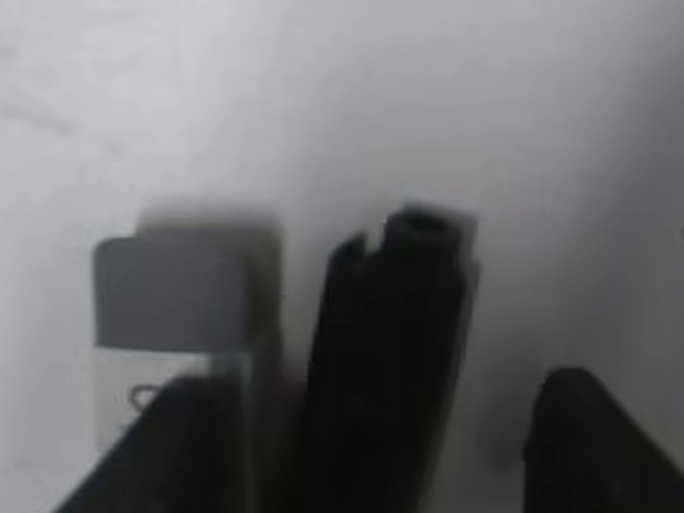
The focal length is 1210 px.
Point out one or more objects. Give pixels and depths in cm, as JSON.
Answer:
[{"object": "grey-white eraser", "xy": [182, 301], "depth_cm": 10.9}, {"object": "black pen", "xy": [392, 288], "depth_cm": 10.4}]

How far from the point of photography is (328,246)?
0.11 meters

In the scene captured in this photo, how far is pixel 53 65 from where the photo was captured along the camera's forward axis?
0.340 feet

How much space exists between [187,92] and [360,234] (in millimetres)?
19

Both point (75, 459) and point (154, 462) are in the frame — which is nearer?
point (154, 462)

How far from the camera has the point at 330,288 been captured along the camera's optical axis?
0.350ft

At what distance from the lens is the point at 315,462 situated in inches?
4.39

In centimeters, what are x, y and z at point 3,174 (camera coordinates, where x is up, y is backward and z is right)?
(0.7, -10.8, -3.0)

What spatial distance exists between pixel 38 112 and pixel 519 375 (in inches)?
1.92

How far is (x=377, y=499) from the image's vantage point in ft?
0.36

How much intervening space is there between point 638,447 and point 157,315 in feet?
0.14

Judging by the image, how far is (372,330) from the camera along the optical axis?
10.5 cm

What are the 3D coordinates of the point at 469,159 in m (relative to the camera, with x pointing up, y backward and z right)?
(0.008, -0.104, 0.011)

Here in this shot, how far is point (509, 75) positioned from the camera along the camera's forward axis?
101mm

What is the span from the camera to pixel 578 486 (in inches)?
3.81

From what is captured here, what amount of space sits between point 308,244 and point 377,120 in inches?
0.52
